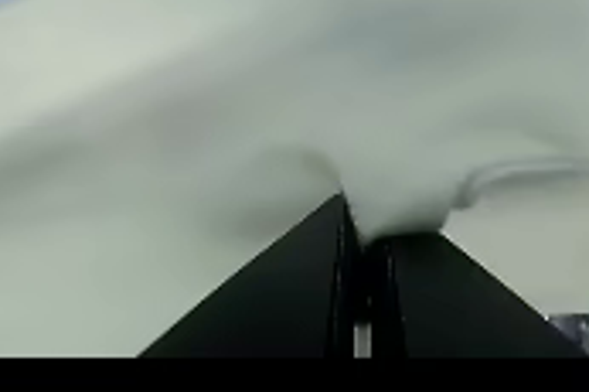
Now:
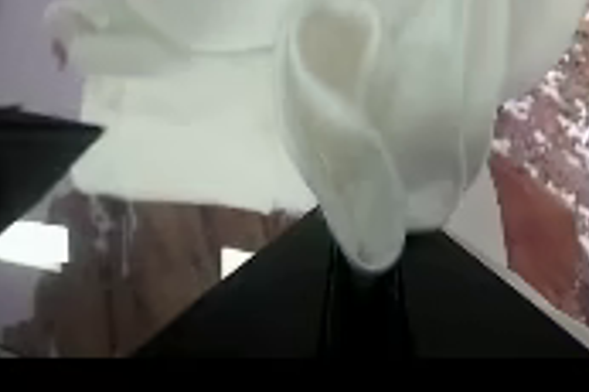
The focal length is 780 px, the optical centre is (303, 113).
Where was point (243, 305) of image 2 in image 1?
on the gripper
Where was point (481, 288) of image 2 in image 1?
on the gripper
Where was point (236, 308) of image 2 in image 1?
on the gripper
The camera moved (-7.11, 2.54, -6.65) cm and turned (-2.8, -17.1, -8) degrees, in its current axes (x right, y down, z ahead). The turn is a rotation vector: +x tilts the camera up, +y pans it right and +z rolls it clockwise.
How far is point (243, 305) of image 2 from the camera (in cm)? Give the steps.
Match in image 1: it moves with the camera, so can't triangulate
Depth ≈ 12.1 cm
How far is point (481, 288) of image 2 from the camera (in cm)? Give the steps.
Match in image 1: it moves with the camera, so can't triangulate
Depth ≈ 13.2 cm
